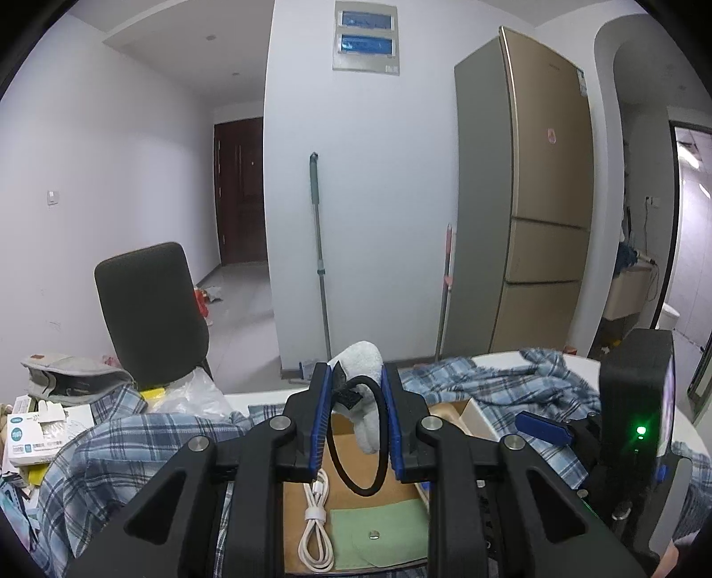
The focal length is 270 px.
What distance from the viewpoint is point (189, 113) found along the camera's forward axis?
2200mm

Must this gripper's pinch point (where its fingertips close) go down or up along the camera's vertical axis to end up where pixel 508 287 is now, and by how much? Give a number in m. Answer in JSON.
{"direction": "up", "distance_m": 0.086}

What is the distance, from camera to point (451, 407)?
12.53 inches

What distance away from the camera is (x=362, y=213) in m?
1.250

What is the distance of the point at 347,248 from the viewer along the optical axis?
1.300 meters

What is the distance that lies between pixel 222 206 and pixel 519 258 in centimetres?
380.8

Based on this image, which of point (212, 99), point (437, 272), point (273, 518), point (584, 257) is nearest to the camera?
point (273, 518)

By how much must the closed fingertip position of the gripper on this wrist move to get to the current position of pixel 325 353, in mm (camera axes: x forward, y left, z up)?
(1374, 169, -262)

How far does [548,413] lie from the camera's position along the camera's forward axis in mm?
306

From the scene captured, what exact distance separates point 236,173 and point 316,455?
4.084m

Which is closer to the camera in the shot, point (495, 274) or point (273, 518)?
point (273, 518)

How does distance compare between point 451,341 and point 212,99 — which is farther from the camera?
point 212,99

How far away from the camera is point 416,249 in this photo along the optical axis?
134.8cm

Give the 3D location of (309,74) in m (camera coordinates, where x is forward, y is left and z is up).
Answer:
(0.952, 0.219, 1.067)

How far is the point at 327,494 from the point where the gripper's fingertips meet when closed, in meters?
0.192

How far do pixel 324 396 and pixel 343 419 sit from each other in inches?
8.93

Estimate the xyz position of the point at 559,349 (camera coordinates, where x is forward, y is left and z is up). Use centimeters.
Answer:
(113.0, -106.9, -25.6)

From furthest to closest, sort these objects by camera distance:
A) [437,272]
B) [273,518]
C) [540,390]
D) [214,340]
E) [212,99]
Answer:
1. [212,99]
2. [214,340]
3. [437,272]
4. [540,390]
5. [273,518]

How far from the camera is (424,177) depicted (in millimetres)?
1219

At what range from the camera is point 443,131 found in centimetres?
113.5

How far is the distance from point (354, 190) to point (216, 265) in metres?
3.102

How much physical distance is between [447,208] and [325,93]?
2.754 ft

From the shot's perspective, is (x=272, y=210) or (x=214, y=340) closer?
(x=272, y=210)

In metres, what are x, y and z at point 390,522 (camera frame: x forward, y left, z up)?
(0.197, -0.034, -0.213)

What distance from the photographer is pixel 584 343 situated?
4.125 feet

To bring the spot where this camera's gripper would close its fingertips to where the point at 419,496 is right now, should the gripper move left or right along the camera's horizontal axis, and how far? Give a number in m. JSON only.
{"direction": "right", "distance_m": 0.067}

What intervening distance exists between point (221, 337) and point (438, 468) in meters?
2.239
